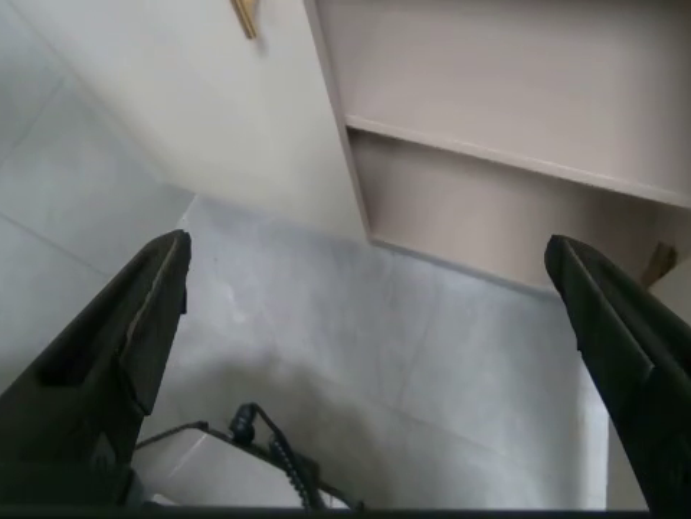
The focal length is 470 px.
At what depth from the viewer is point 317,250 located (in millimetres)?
899

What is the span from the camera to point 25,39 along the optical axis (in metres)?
0.541

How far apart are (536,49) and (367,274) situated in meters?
0.461

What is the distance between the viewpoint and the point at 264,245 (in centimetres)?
92.7

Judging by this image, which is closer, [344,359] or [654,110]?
[654,110]

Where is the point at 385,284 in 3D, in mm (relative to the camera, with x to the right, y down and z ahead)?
(72, 46, 852)

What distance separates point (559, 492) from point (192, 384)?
636 mm

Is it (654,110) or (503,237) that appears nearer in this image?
(654,110)

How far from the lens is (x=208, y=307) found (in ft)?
2.997

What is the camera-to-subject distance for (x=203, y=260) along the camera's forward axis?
0.946m

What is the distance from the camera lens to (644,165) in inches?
18.13

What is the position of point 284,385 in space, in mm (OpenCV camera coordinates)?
(-109, 225, 835)

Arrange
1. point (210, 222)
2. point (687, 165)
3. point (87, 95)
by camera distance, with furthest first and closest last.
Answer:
point (210, 222), point (87, 95), point (687, 165)

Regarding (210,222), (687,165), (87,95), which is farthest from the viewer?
(210,222)

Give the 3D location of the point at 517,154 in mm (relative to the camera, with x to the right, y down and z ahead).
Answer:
(178, -108, 487)

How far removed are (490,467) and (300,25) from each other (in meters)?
0.671

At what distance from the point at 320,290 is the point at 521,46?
1.699ft

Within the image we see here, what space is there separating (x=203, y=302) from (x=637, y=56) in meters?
0.783

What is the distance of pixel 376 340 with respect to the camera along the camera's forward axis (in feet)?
2.706

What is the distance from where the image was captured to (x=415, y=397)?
779 millimetres

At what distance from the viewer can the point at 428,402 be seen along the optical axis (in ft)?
2.528

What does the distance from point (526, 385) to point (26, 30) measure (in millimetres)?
839

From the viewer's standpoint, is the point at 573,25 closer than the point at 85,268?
Yes
